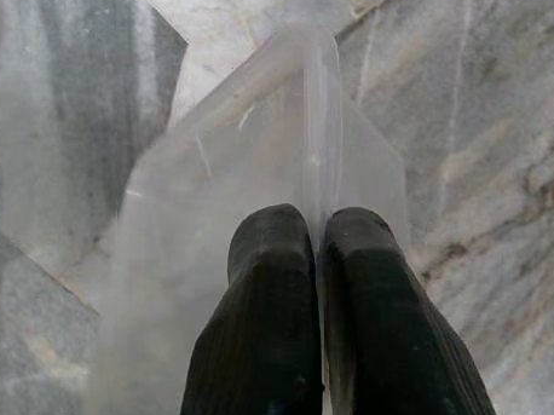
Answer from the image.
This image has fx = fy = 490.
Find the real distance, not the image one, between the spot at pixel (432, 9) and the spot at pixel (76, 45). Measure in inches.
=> 18.6 inches
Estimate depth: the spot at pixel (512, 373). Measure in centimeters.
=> 82.6 centimeters
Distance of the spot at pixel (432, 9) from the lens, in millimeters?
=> 673 millimeters
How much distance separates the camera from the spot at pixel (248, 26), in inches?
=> 23.9 inches
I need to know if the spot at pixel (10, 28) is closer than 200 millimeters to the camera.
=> no
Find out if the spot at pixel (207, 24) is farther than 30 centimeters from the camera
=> yes
